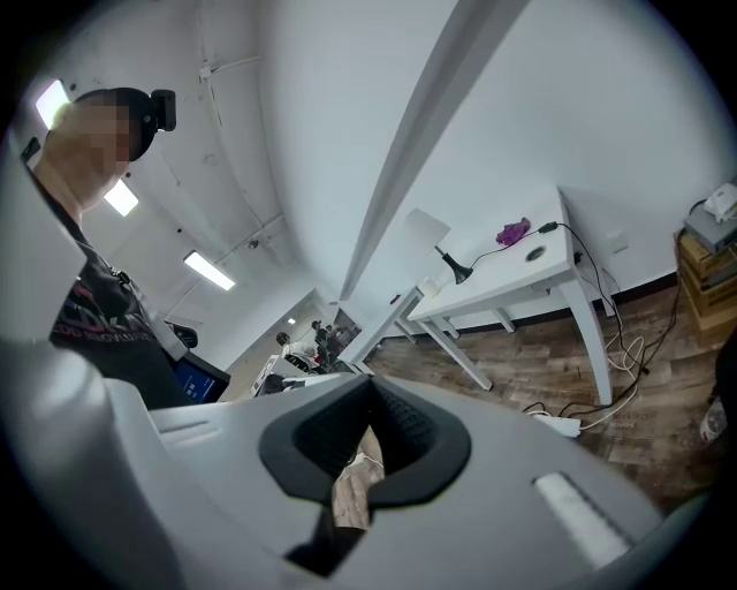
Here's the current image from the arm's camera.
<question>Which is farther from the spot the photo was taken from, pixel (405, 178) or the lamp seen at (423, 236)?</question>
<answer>Pixel (405, 178)</answer>
